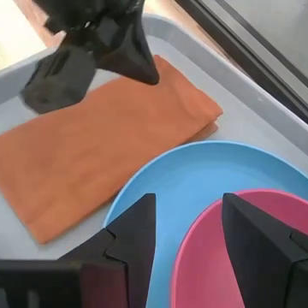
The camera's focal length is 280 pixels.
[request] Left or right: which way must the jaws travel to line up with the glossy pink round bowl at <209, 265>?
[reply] The side of the gripper that the glossy pink round bowl at <209, 265> is on is the right.
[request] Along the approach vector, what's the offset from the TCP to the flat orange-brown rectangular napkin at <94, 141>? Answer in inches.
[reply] The forward distance from the fingertips along the gripper's pointing direction to the flat orange-brown rectangular napkin at <94, 141> is 7.1 in.
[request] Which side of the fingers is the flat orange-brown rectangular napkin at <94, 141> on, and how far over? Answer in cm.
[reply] In the left-right direction, the flat orange-brown rectangular napkin at <94, 141> is displaced from the claw by 8.2 cm to the left.
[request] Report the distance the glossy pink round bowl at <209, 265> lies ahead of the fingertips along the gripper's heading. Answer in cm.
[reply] Only counting the approach direction, the glossy pink round bowl at <209, 265> is forward of the fingertip plane by 8.2 cm.
